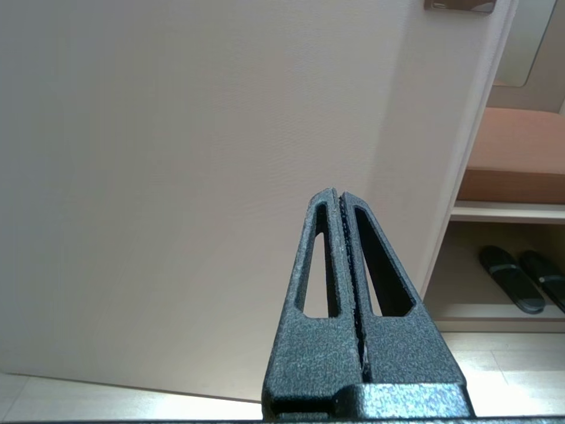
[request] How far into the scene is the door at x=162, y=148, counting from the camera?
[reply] 541 mm
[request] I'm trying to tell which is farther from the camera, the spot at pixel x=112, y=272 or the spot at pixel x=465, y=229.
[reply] the spot at pixel x=465, y=229
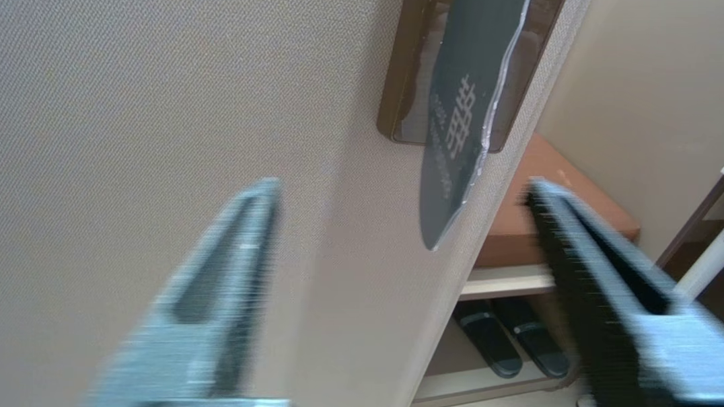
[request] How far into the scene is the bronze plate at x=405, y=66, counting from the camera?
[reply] 215 mm
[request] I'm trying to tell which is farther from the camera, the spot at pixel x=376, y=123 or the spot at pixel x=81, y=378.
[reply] the spot at pixel x=81, y=378
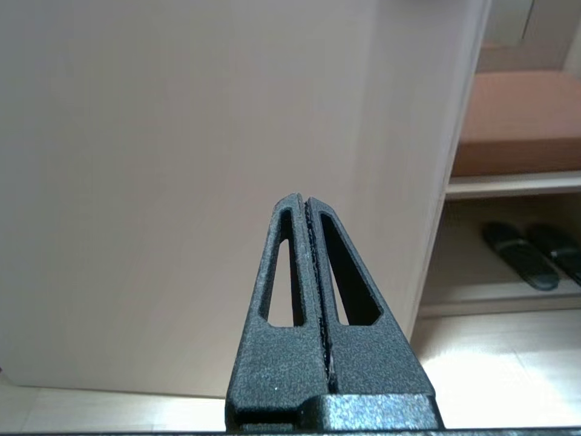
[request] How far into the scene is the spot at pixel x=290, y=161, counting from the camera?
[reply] 537 mm
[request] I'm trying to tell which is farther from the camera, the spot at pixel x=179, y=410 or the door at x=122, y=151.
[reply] the spot at pixel x=179, y=410
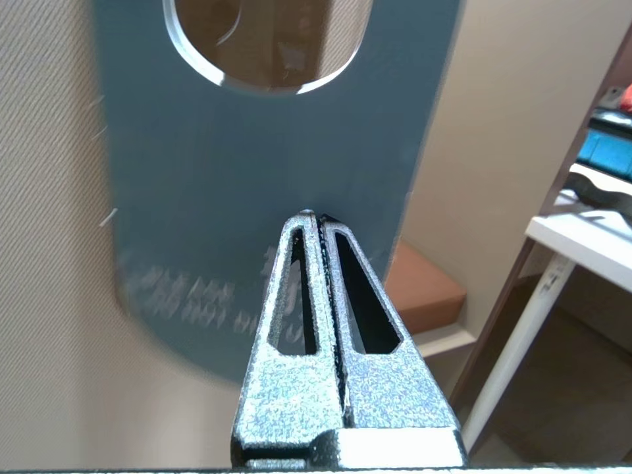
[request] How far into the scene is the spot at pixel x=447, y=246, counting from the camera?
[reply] 964 mm
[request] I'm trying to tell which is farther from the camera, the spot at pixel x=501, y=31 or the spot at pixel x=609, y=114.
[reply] the spot at pixel x=609, y=114
